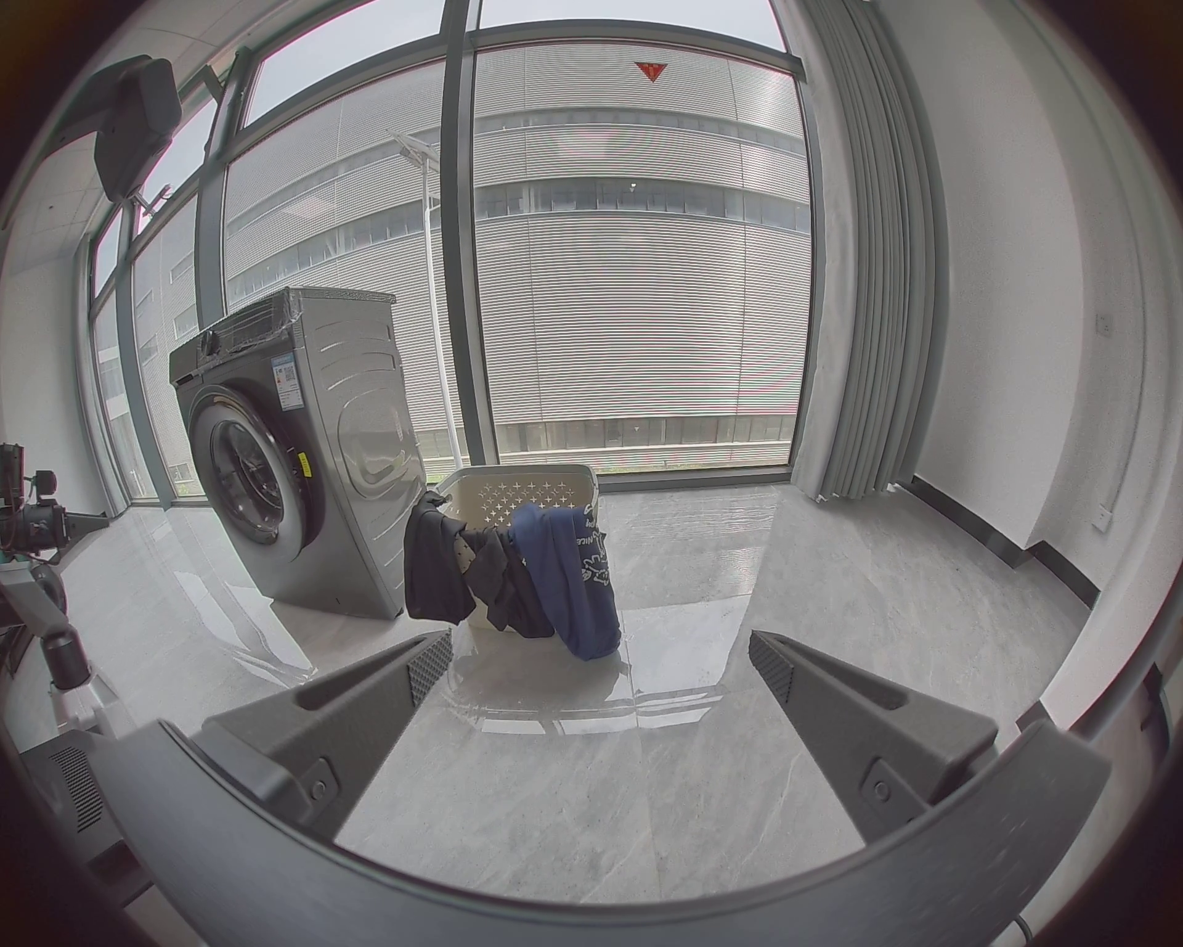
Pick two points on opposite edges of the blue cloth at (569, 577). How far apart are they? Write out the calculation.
Physical size ≈ 14.7 cm
Endpoints: (537, 592), (606, 561)
Size in pixels = √((606 − 537)² + (592 − 561)²) = 76 px
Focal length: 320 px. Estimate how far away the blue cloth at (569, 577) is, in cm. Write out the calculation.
Depth = focal length × physical size ÷ size in pixels = 320 × 14.7 ÷ 76 = 61.9 cm
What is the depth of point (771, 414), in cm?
139.4
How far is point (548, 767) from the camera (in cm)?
45.1
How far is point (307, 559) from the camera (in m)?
0.65
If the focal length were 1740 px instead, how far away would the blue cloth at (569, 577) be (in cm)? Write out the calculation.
Depth = focal length × physical size ÷ size in pixels = 1740 × 14.7 ÷ 76 = 336.6 cm
